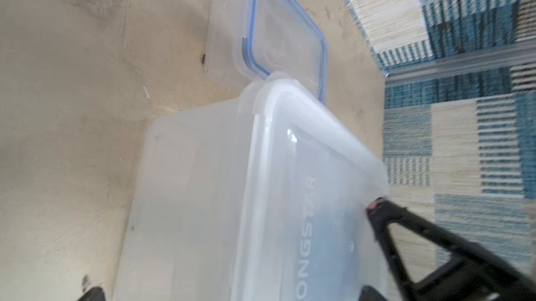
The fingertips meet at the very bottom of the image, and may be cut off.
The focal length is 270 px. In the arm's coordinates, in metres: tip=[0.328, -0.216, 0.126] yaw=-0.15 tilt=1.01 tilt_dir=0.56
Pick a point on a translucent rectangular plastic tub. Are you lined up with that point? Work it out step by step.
Translucent rectangular plastic tub: pixel (244, 22)
Going straight down, the gripper lands at: (225, 294)
Error right in the image ≈ 0.071 m
Error up in the image ≈ 0.145 m
Image right, in the arm's axes = (cos(yaw), sin(yaw)) = (cos(-0.15), sin(-0.15)) = (0.989, -0.149)
Image up, in the arm's axes = (-sin(yaw), cos(yaw)) = (0.149, 0.989)
Move = error right × image right + error up × image up = 0.071 × (0.989, -0.149) + 0.145 × (0.149, 0.989) = (0.092, 0.133) m
New position = tip + move = (0.328, -0.216) + (0.092, 0.133) = (0.420, -0.083) m
Length of the move = √(0.092² + 0.133²) = 0.162 m
Lined up (within 0.02 m)? 0.162 ≥ 0.02, so no
